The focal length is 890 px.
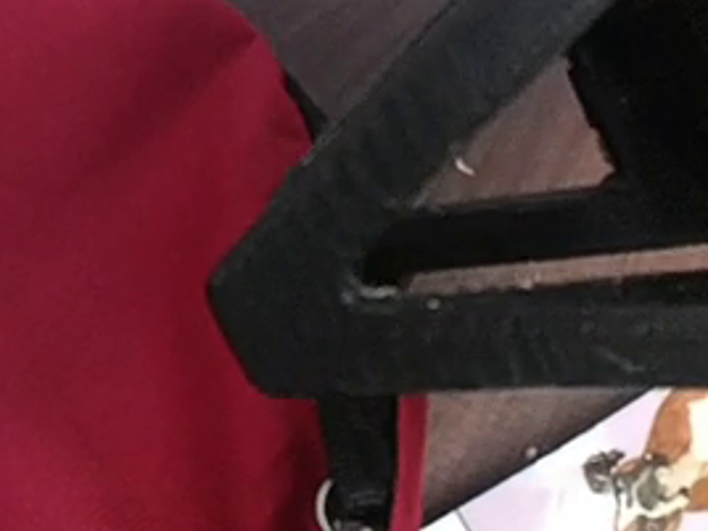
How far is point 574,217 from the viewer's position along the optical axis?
0.140m

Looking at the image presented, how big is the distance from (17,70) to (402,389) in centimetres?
15.4

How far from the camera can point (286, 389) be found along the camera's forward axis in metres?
0.096

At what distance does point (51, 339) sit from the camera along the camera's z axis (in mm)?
172

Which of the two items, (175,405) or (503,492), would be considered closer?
(175,405)

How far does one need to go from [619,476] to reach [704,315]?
147mm

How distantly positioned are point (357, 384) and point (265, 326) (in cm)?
1.2

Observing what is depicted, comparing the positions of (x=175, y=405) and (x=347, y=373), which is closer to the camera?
(x=347, y=373)

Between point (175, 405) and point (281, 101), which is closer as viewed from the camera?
point (175, 405)

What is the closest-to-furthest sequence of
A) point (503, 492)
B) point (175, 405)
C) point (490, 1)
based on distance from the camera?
1. point (490, 1)
2. point (175, 405)
3. point (503, 492)

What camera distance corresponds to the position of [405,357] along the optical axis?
9.1 cm

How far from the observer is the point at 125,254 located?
18.5cm

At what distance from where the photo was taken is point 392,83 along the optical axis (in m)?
0.083

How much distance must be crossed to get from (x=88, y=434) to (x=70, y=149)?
0.069 meters

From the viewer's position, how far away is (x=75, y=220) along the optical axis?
7.36 inches

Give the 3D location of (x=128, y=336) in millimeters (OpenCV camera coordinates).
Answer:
(-46, 14, 176)

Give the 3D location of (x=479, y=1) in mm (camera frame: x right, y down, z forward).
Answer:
(11, -24, 77)

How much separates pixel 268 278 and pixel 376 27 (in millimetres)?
248

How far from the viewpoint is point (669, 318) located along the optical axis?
0.084 m

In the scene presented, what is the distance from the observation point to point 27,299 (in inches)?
6.88

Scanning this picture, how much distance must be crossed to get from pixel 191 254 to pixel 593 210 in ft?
0.289

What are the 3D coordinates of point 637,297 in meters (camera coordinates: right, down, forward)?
(0.028, 0.003, 0.086)

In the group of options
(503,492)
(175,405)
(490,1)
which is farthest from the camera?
(503,492)
